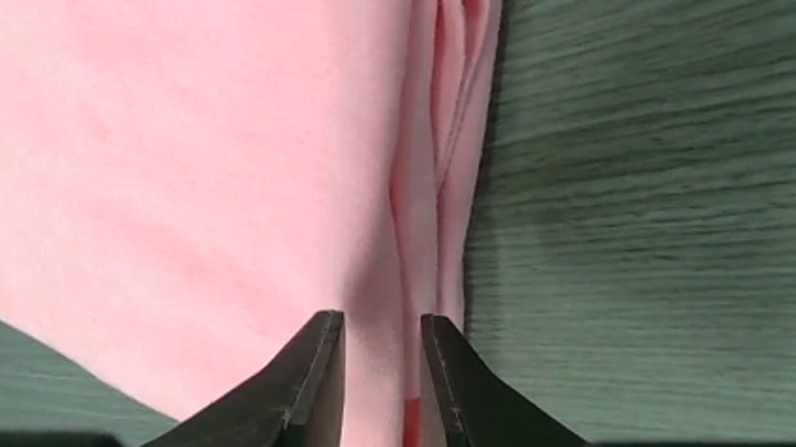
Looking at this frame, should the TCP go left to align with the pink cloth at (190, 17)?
Yes.
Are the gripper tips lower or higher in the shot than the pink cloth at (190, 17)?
The gripper tips are lower in the shot.
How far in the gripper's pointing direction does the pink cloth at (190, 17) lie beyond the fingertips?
61 mm or so.
